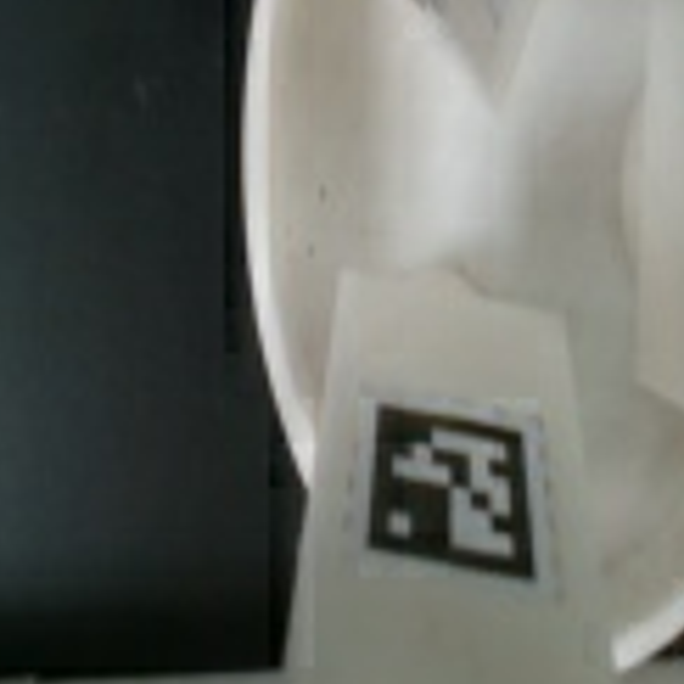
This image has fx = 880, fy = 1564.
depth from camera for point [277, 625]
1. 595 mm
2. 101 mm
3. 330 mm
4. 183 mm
4
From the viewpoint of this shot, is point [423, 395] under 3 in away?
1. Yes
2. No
2
